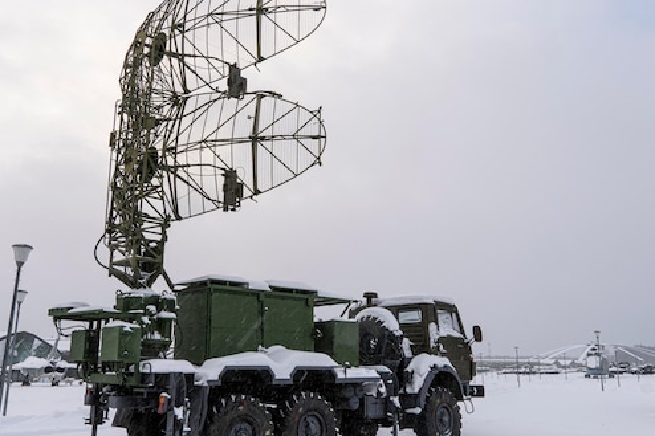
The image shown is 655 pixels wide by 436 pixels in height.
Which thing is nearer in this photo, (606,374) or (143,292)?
(143,292)

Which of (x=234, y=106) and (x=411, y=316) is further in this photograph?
(x=411, y=316)

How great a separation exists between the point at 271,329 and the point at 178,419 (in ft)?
8.76

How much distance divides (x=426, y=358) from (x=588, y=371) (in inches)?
3001

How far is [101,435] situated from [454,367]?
939 cm

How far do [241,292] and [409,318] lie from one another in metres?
5.40

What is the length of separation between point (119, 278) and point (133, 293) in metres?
1.85

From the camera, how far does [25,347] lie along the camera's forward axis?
202 feet

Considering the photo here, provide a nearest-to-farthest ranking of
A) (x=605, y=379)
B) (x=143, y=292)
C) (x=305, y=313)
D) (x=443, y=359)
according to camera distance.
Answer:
(x=143, y=292)
(x=305, y=313)
(x=443, y=359)
(x=605, y=379)

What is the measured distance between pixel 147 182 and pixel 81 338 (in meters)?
3.27

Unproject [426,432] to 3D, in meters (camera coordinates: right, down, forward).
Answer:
(2.21, 4.83, 13.13)

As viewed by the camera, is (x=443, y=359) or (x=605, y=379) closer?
(x=443, y=359)

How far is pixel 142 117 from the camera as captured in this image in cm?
1198

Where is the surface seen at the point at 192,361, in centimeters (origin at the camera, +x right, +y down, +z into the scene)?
(-245, 261, 1039)

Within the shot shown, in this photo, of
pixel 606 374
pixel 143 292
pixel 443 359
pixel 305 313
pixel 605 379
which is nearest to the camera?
pixel 143 292

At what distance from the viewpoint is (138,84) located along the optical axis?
12.2 metres

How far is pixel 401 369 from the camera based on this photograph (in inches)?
530

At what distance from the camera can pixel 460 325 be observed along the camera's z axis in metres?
15.2

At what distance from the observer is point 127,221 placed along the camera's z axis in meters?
11.3

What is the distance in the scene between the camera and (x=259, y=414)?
32.6 feet

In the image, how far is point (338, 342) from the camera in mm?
11977

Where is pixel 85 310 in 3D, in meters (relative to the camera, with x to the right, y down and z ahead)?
(-4.14, 1.59, 9.66)

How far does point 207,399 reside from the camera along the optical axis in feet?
31.4
